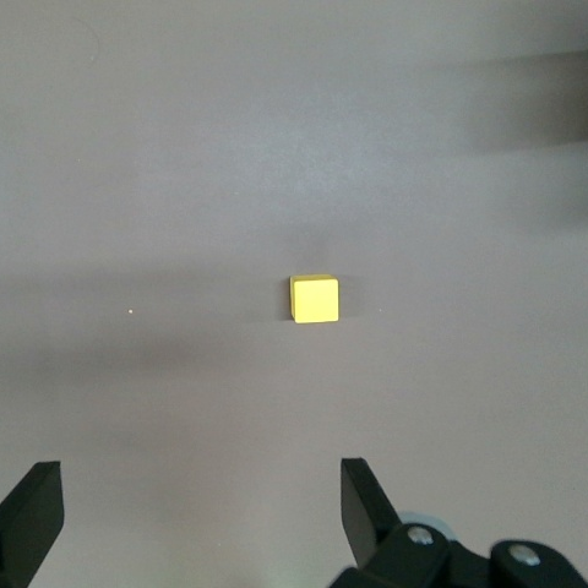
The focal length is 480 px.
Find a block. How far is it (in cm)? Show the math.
Location: (315, 299)
Edge pixels: (289, 299), (338, 299)
Apparent size = 338 - 289 = 49 px
Actual size ≈ 5.5 cm
Distance from the camera = focal length * actual size / apparent size = 480 * 5.5 / 49 = 53.9 cm
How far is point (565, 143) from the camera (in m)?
0.542
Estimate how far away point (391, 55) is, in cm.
52.9
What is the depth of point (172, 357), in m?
0.601
